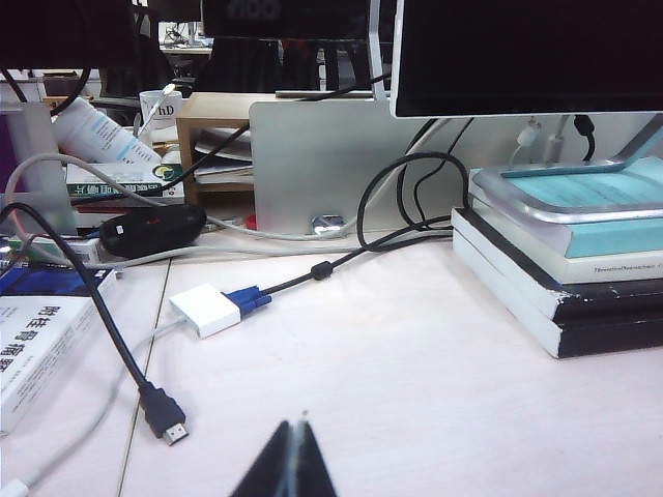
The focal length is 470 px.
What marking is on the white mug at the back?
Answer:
It has dark lettering that includes "hD".
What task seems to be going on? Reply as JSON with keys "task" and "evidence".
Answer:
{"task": "unclear, possibly handling cables", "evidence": "the gripper points at a desk with loose cables and an adapter, but holds nothing visible"}
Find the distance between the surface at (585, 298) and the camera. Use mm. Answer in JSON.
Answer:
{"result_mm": 371}
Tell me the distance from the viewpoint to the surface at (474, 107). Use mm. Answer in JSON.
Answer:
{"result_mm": 388}
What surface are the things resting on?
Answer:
They are on a pale, whitish desk top.
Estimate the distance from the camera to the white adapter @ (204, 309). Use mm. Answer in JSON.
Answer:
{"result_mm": 419}
